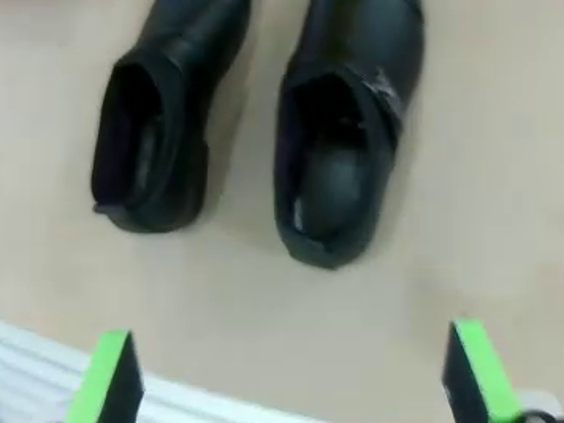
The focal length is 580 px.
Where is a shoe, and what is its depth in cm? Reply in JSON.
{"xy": [352, 75], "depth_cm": 34.2}
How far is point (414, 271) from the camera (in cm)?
41.7
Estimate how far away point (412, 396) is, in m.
0.408
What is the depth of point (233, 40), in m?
0.444
